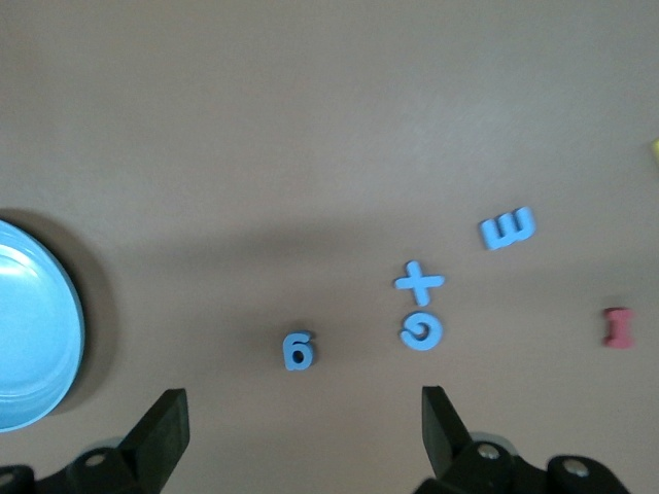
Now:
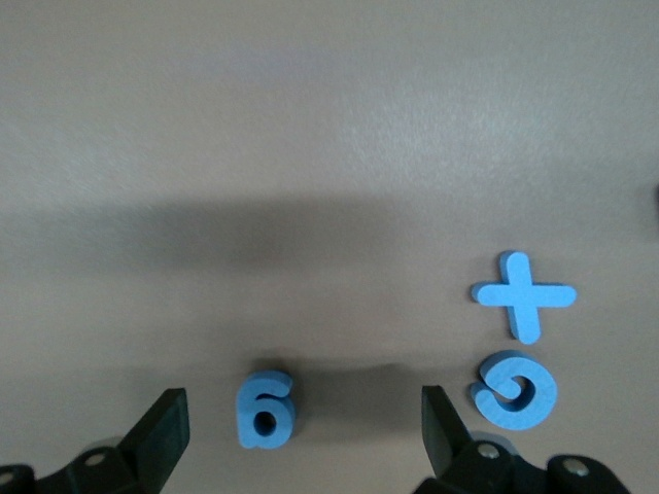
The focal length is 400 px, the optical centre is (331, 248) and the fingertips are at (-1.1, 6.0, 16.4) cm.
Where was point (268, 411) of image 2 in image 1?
[299, 350]
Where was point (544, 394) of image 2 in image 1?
[434, 331]
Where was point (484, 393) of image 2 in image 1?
[405, 332]
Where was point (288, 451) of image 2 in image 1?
[311, 370]
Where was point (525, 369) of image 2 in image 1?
[424, 319]
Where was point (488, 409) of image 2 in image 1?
[408, 340]
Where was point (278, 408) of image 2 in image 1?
[304, 348]
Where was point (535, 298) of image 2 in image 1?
[424, 283]
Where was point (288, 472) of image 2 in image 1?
[312, 383]
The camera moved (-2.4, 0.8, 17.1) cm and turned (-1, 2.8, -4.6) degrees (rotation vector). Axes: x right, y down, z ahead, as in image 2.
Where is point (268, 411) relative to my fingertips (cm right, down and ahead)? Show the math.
Same point in image 1: (299, 350)
Lens distortion: small
With the camera's turn undone = (299, 350) rotated by (1, -2.8, 4.6) degrees = (272, 339)
Disparity in y = 339 − 411 = -72 px
Pixels from centre = 339 − 248 = 91 px
Depth = (focal length × move down − pixels from centre × move ahead) / disparity = (400 × 0.8 − 91 × 17.1) / (-72) = (320 − 1556.1) / (-72) = -1236.1 / (-72) = 17.2 cm
Right of the camera = (x − centre x) × depth / focal length = (268 − 331) × 17.2 / 400 = -2.7 cm
Down from the camera = (y − centre y) × depth / focal length = (411 − 248) × 17.2 / 400 = 7.0 cm
Offset = (right, down, depth) − fingertips = (-2.7, 7.0, 17.2) − (-1.1, 6.0, 16.4) = (-1.6, 1.0, 0.8) cm
Between the fingers? maybe
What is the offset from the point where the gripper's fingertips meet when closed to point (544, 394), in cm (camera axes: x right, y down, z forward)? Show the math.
Same point in image 1: (434, 331)
Lens distortion: small
With the camera's turn undone = (434, 331) rotated by (1, -2.8, 4.6) degrees = (407, 330)
Disparity in x = 407 − 544 = -137 px
Pixels from centre = 407 − 331 = 76 px
Depth = (focal length × move right − pixels from centre × move ahead) / disparity = (400 × (-2.4) − 76 × 17.1) / (-137) = (-960 − 1299.6) / (-137) = -2259.6 / (-137) = 16.5 cm
Right of the camera = (x − centre x) × depth / focal length = (544 − 331) × 16.5 / 400 = 8.8 cm
Down from the camera = (y − centre y) × depth / focal length = (394 − 248) × 16.5 / 400 = 6.0 cm
Offset = (right, down, depth) − fingertips = (8.8, 6.0, 16.5) − (-1.1, 6.0, 16.4) = (9.9, 0.0, 0.1) cm
Between the fingers? no
